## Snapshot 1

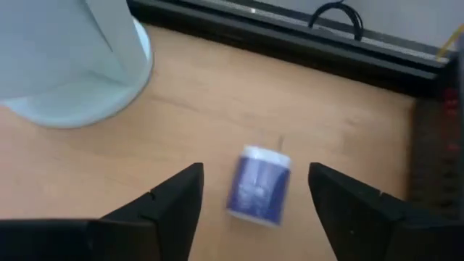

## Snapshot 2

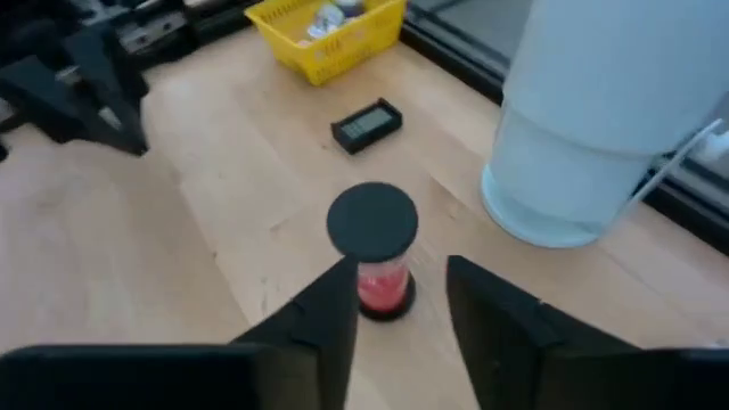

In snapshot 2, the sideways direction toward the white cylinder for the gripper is right.
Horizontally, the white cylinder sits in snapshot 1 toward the left.
